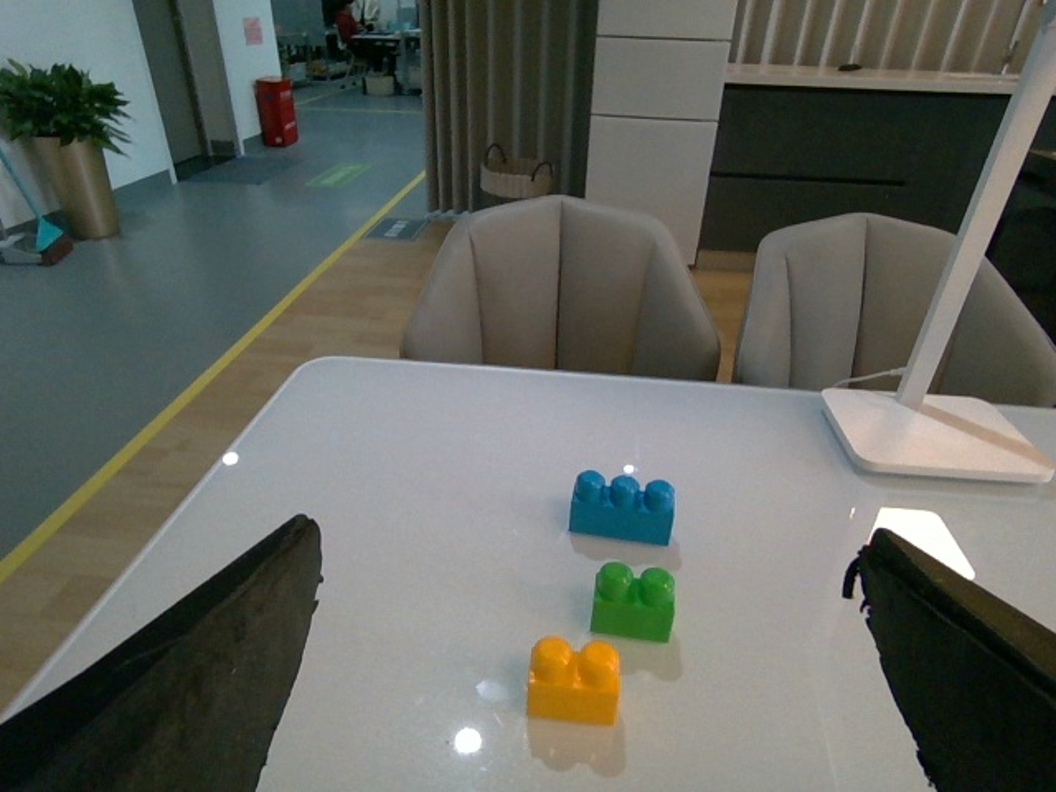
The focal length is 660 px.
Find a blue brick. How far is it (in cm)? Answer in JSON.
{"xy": [624, 512], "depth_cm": 59.7}
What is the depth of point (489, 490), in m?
0.685
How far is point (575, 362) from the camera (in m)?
1.032
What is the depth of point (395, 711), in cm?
46.3
